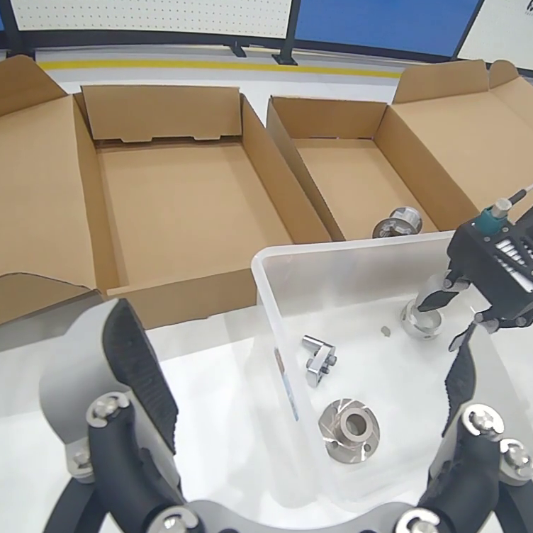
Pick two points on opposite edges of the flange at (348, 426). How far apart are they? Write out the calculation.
True span ≈ 5.7 cm
Opposite edges: (340, 400), (361, 462)
Apparent span = √((361 − 340)² + (462 − 400)²) = 65 px
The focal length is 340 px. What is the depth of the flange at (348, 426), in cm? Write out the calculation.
Depth = focal length × true span ÷ apparent span = 340 × 5.7 ÷ 65 = 29.8 cm
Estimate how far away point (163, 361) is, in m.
0.319
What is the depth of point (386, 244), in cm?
33.1
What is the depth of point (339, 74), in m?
1.948
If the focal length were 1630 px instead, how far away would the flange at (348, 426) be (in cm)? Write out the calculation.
Depth = focal length × true span ÷ apparent span = 1630 × 5.7 ÷ 65 = 142.9 cm
